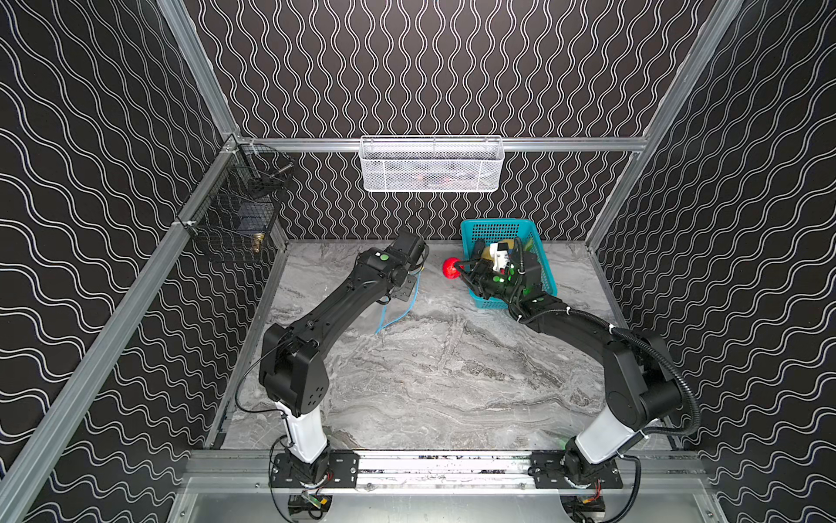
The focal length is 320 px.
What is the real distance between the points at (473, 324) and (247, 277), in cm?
72.7
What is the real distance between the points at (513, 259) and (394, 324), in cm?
45.2
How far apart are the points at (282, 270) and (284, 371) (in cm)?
74.0
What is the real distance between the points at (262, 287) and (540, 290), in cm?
92.2
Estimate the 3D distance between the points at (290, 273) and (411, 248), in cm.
63.9
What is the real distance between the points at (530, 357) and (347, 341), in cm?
54.2
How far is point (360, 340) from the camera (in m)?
0.980
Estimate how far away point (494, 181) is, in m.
0.916
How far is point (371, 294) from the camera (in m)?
0.569
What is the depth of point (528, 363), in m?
0.933
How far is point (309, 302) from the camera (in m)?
1.061
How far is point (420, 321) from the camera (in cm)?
101.4
